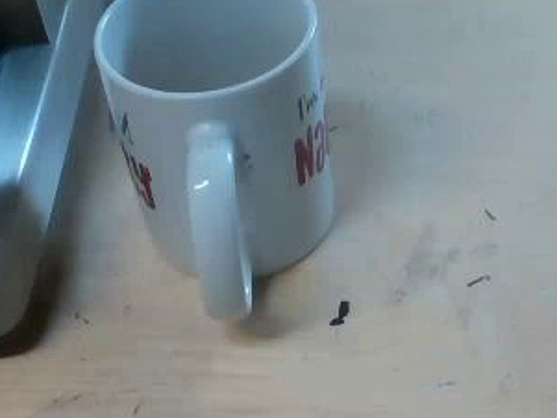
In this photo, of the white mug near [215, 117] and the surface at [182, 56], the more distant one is the surface at [182, 56].
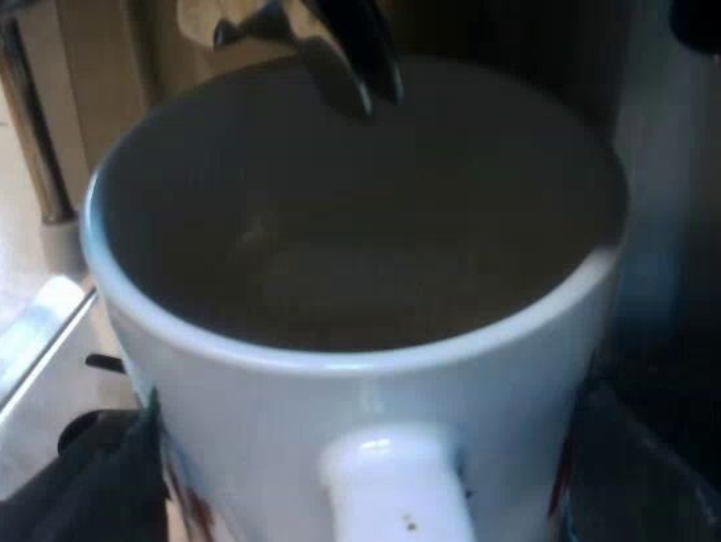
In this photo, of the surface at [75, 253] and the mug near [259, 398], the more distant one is the surface at [75, 253].
